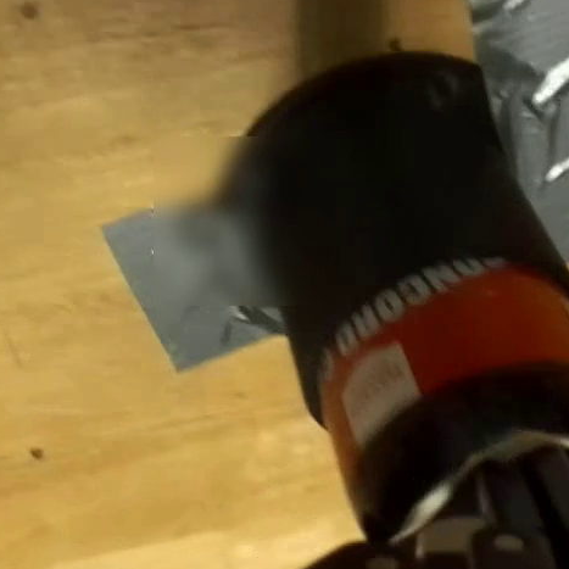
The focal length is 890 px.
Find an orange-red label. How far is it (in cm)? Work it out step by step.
Pixel: (472, 319)
Edges: (321, 405), (563, 297)
Apparent span = sqrt((563 - 321)^2 + (405 - 297)^2) = 265 px
Actual span: about 6.3 cm
Depth = focal length * actual span / apparent span = 890 * 6.3 / 265 = 21.2 cm
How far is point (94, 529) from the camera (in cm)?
38.4
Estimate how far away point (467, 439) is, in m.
0.182
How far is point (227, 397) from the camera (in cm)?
34.2
